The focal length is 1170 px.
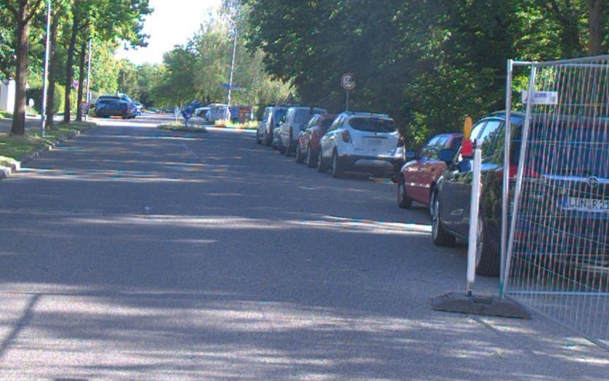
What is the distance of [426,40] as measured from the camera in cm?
3277

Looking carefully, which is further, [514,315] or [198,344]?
[514,315]

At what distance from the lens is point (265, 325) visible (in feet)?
28.2

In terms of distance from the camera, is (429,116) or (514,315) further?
(429,116)

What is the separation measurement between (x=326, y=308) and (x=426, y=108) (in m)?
26.6

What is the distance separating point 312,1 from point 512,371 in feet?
148

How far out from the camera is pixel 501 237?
39.1 ft

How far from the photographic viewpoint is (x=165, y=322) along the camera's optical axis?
28.1 ft

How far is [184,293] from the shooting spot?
32.4 feet

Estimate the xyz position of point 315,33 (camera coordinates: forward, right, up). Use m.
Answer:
(51.62, 0.46, 6.62)

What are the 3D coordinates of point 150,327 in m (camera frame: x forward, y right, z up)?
(8.34, -1.10, -0.93)

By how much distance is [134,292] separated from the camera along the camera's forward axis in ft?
32.6

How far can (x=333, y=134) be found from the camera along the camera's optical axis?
31.1 metres

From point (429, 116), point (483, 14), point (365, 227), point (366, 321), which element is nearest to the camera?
point (366, 321)

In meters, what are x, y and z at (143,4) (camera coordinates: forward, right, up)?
(63.73, -8.85, 9.72)

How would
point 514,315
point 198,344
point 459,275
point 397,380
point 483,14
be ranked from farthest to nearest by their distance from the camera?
point 483,14
point 459,275
point 514,315
point 198,344
point 397,380

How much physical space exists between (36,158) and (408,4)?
1118 cm

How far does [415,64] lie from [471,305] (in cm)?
2367

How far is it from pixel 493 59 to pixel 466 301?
24936mm

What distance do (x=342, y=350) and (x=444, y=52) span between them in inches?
1126

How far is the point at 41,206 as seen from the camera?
1729cm

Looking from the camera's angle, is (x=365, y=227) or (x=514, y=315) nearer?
(x=514, y=315)

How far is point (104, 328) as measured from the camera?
27.3ft
